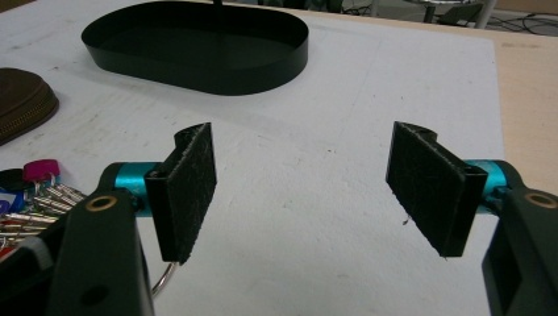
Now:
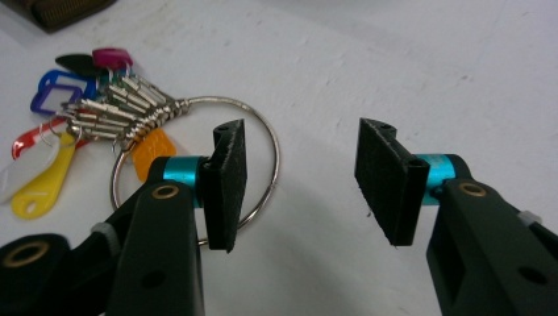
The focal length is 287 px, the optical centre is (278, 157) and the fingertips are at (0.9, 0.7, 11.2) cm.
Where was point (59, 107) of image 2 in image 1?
out of view
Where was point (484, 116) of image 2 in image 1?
[342, 179]
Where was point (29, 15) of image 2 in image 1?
out of view
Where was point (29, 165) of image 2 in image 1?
out of view
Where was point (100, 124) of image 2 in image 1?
[24, 231]
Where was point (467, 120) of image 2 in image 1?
[330, 184]
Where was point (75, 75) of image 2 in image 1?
[5, 190]
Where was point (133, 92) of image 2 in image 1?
[57, 199]
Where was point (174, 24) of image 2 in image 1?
[102, 132]
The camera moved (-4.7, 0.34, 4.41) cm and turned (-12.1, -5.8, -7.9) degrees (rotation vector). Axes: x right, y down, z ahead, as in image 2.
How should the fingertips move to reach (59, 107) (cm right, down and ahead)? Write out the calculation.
Same point in image 1: out of view, so can't triangulate
Estimated depth ≈ 17.0 cm
Right of the camera = (x - centre x) · depth / focal length = (59 - 278) · 17.0 / 287 = -13.0 cm
Down from the camera = (y - centre y) · depth / focal length = (107 - 157) · 17.0 / 287 = -3.0 cm
Offset = (right, down, depth) - fingertips = (-13.0, -3.0, 17.0) - (0.9, 0.7, 11.2) = (-13.9, -3.7, 5.8) cm
Between the fingers? no
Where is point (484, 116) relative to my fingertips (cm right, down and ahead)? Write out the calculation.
Same point in image 1: (342, 179)
Lens distortion: small
Without the rotation = (342, 179) rotated by (12.1, 5.8, 7.9) degrees = (374, 129)
Parallax in x = 374 - 484 = -110 px
Pixels from centre = 374 - 278 = 96 px
Depth = (focal length · move right - pixels from centre · move ahead) / parallax = (287 · (-4.7) - 96 · 4.41) / (-110) = (-1348.9 - 423.36) / (-110) = -1772.26 / (-110) = 16.1 cm
Right of the camera = (x - centre x) · depth / focal length = (484 - 278) · 16.1 / 287 = 11.6 cm
Down from the camera = (y - centre y) · depth / focal length = (116 - 157) · 16.1 / 287 = -2.3 cm
Offset = (right, down, depth) - fingertips = (11.6, -2.3, 16.1) - (0.9, 0.7, 11.2) = (10.7, -3.0, 4.9) cm
Between the fingers? no
